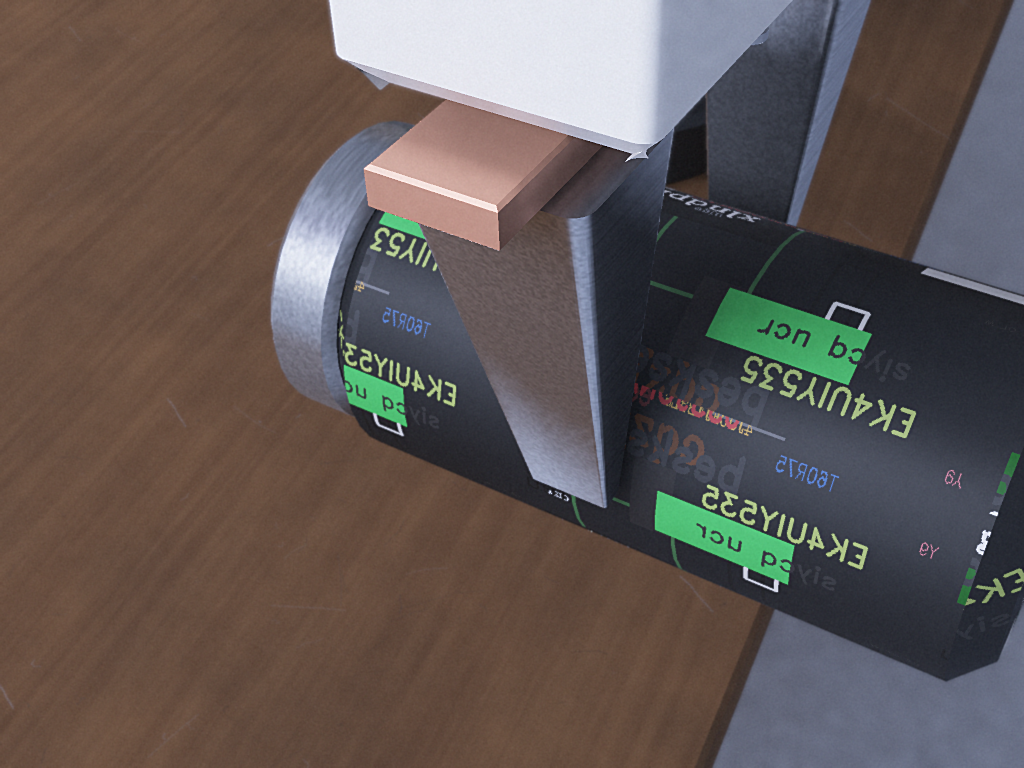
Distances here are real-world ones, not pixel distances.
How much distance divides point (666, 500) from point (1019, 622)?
1.159 metres

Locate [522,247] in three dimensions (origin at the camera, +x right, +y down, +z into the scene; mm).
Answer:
(1, -16, 163)

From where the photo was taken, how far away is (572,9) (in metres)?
0.138

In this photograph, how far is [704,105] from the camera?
591mm

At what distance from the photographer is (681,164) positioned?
59.9cm

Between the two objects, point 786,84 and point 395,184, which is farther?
point 786,84

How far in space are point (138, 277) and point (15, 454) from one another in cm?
10.3

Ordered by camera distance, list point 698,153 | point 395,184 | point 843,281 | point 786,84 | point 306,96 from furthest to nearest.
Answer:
point 306,96 > point 698,153 > point 786,84 > point 843,281 > point 395,184

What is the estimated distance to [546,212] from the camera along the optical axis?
0.154 meters

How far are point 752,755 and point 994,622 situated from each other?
102.6 cm

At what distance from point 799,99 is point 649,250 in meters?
0.068

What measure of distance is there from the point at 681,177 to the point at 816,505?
16.47 inches

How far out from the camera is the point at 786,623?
1270mm

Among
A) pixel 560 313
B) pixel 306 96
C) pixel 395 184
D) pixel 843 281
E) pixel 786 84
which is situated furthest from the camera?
pixel 306 96

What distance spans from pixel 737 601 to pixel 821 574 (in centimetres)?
24.9

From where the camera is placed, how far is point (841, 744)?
118.0cm

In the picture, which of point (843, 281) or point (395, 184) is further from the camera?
point (843, 281)

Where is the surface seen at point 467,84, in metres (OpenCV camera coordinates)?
(-0.005, -0.033, 0.152)

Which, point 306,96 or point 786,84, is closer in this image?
point 786,84

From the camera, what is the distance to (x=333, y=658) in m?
0.438

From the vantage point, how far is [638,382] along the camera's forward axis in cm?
21.2

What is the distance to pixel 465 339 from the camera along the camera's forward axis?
225 millimetres

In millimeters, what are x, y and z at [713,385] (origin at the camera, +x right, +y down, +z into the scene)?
(31, 0, 207)
